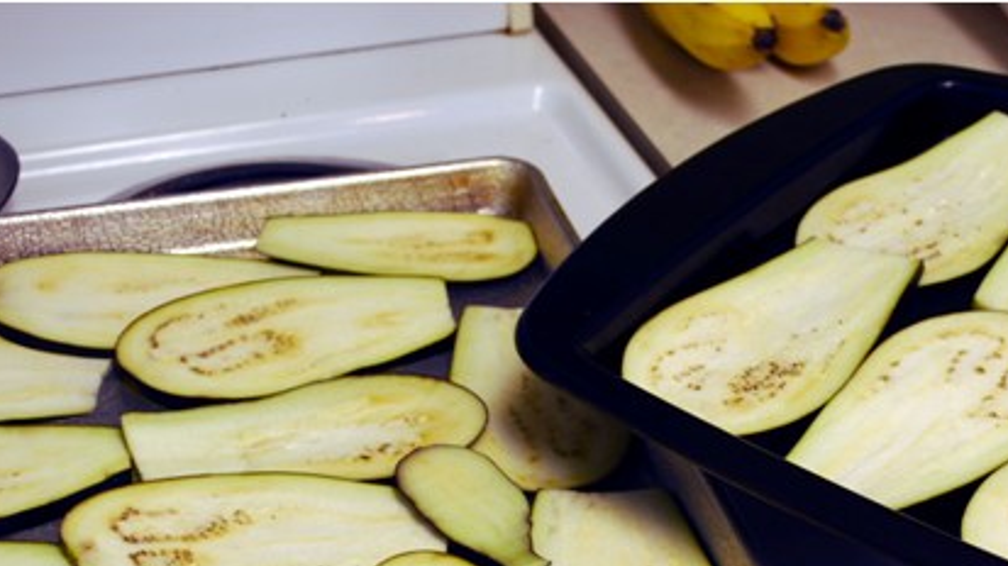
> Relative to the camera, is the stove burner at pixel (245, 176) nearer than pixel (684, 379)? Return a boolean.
false
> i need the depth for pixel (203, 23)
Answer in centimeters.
137.9 centimeters
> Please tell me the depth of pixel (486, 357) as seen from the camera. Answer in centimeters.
115.6 centimeters
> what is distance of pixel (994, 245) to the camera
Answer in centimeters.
113.6 centimeters
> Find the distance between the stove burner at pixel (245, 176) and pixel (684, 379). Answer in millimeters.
395 millimeters
